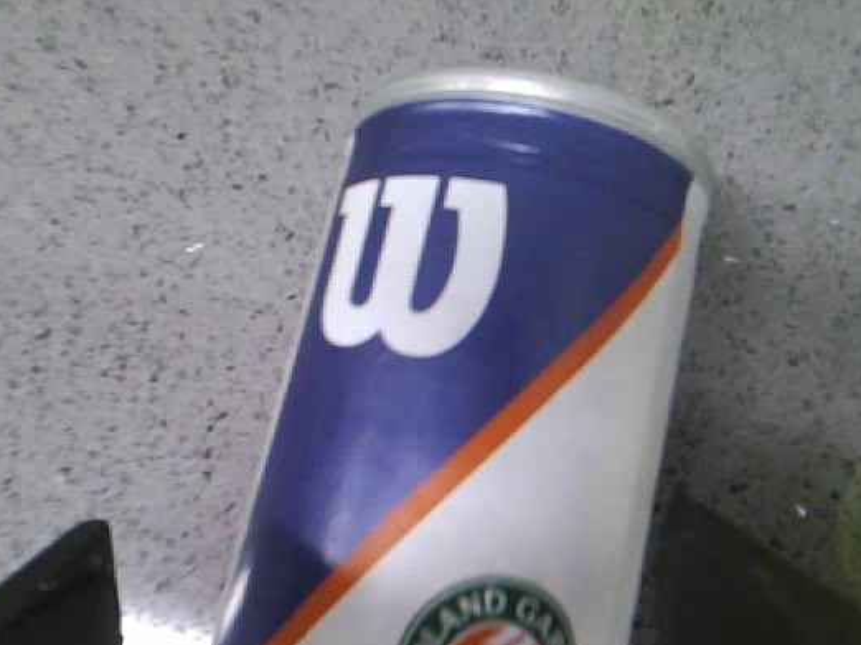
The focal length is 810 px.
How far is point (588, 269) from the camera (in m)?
0.130
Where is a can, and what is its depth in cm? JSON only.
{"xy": [434, 581], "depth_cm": 12.0}
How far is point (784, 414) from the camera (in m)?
0.191
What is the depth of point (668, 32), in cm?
21.5
